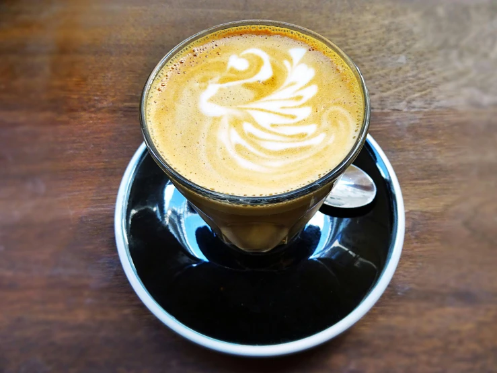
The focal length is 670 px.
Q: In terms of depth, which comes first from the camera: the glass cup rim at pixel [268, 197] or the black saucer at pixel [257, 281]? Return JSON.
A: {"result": "glass cup rim"}
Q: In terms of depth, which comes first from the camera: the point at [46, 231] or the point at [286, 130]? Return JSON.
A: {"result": "point at [286, 130]"}
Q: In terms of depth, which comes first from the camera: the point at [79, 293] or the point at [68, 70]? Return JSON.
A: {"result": "point at [79, 293]"}
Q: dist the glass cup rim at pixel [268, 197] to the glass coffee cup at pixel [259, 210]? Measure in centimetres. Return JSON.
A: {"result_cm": 1.3}
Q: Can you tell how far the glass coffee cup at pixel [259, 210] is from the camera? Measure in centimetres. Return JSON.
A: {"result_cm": 26.8}
